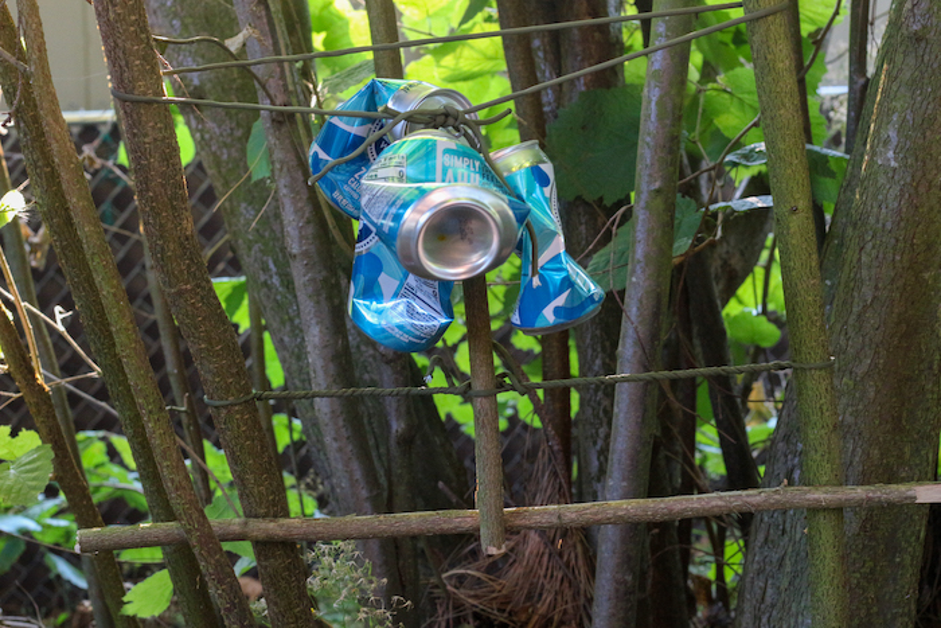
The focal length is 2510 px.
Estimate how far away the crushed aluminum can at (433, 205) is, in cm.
148.8
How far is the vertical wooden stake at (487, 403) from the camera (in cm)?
162.0
